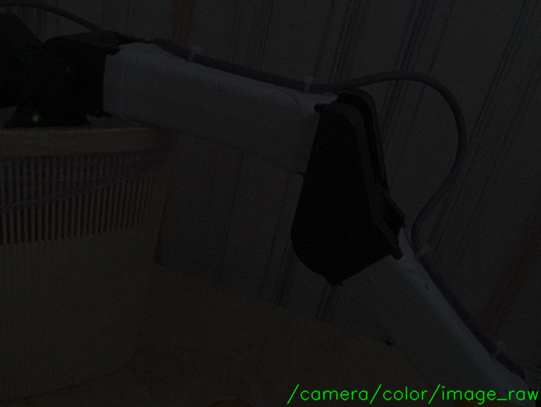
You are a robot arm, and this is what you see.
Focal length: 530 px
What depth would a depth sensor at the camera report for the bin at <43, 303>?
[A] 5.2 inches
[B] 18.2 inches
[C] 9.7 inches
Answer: B
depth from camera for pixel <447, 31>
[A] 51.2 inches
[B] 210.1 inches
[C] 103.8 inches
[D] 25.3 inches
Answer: D
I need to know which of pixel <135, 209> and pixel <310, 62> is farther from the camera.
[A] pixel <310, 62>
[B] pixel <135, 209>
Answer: A
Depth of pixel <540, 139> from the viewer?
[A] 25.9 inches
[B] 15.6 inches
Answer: A
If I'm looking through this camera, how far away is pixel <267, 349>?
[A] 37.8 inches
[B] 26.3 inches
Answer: B
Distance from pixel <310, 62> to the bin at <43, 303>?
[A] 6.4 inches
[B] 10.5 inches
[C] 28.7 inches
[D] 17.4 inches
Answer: D
